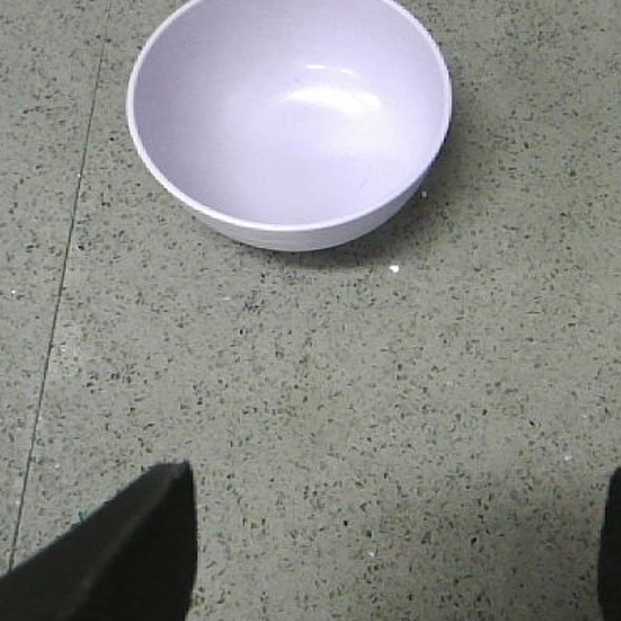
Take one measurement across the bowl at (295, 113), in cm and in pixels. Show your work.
Physical size ≈ 13.0 cm
Opposite edges: (127, 113), (449, 113)
Size in pixels = 449 - 127 = 322 px
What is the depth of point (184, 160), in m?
0.338
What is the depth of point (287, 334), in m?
0.341
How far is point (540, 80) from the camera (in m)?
0.405
